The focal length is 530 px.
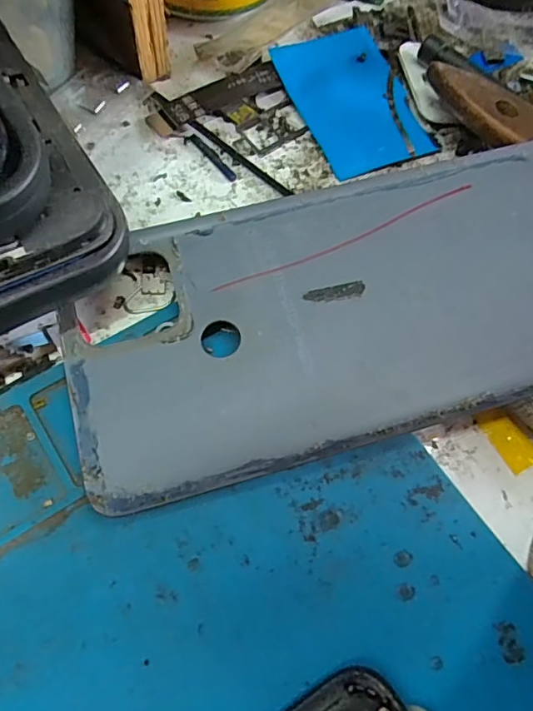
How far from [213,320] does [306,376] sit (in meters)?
0.028

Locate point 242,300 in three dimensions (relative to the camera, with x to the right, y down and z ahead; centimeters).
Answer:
(-0.6, -1.4, 13.9)

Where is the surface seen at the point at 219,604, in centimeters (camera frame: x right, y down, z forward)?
(-1.0, 5.5, 11.7)

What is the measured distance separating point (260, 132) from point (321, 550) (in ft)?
0.436

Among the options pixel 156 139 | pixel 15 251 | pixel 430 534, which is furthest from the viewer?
pixel 156 139

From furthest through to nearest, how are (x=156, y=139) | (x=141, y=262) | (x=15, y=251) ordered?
(x=156, y=139) → (x=141, y=262) → (x=15, y=251)

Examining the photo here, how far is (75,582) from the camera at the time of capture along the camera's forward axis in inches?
4.59

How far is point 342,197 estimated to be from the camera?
0.151 m

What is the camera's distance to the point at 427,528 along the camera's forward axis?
5.00 inches

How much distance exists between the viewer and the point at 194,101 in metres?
0.176

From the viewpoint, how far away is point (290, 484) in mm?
129

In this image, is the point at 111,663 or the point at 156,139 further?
the point at 156,139

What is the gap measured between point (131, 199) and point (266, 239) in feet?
0.157

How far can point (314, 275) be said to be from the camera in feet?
0.466

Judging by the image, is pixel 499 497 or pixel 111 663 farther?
pixel 499 497

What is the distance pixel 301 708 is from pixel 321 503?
42mm

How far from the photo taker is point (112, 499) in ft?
0.388

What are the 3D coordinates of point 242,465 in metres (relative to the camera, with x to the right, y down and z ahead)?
(-0.006, 0.026, 0.122)

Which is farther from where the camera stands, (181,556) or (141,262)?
(141,262)

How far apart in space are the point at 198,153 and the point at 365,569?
0.133 m

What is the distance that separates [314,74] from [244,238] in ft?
0.269

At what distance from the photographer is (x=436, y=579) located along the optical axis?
12.2 cm

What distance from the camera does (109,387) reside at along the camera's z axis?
0.129 m
